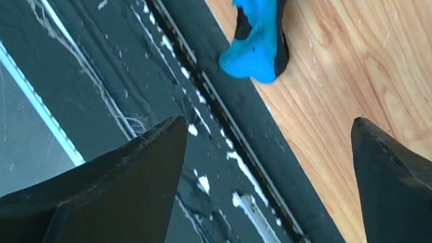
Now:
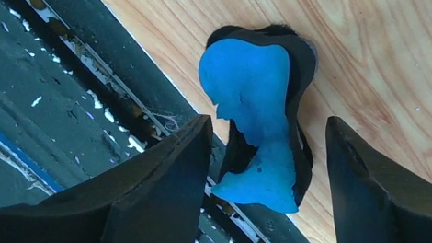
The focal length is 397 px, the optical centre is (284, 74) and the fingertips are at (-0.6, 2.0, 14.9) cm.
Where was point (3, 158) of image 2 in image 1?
[67, 47]
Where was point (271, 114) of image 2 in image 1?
[266, 3]
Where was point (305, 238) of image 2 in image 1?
[277, 129]
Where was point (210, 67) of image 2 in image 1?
out of view
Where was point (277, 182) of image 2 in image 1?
[264, 56]
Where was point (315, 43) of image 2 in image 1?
out of view
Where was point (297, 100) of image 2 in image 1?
[283, 0]
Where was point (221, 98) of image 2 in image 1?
out of view
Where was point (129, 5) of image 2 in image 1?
out of view
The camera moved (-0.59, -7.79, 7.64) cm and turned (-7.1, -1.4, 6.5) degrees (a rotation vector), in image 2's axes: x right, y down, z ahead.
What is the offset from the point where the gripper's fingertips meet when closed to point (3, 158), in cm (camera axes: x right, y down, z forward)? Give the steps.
In image 1: (67, 47)
Lens distortion: small
Corrected for the turn = (67, 47) rotated by (7.1, 1.4, -6.5) degrees = (72, 22)
Parallax in y = 22 - 158 = -136 px
Pixels from centre = 22 - 74 = -52 px
Depth = (focal length · move down - pixels from centre · move ahead) / parallax = (397 · (-7.79) - (-52) · 7.64) / (-136) = (-3092.63 - (-397.28)) / (-136) = -2695.35 / (-136) = 19.8 cm
Right of the camera ≈ -14.2 cm
Down from the camera ≈ 4.3 cm
From the fingertips = (right, down, depth) - fingertips = (-14.2, 4.3, 19.8) - (-0.6, 2.0, 14.9) = (-13.6, 2.3, 4.9) cm
Between the fingers? no
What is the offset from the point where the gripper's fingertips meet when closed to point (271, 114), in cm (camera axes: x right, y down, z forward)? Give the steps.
In image 1: (266, 3)
Lens distortion: small
Corrected for the turn = (266, 3) rotated by (7.1, 1.4, -6.5) degrees = (264, -47)
Parallax in y = -47 - 114 = -161 px
Pixels from centre = -47 - 74 = -121 px
Depth = (focal length · move down - pixels from centre · move ahead) / parallax = (397 · (-7.79) - (-121) · 7.64) / (-161) = (-3092.63 - (-924.44)) / (-161) = -2168.19 / (-161) = 13.5 cm
Right of the camera = (x - centre x) · depth / focal length = (271 - 284) · 13.5 / 397 = -0.4 cm
Down from the camera = (y - centre y) · depth / focal length = (114 - 74) · 13.5 / 397 = 1.4 cm
From the fingertips = (right, down, depth) - fingertips = (-0.4, 1.4, 13.5) - (-0.6, 2.0, 14.9) = (0.2, -0.6, -1.4) cm
Between the fingers? maybe
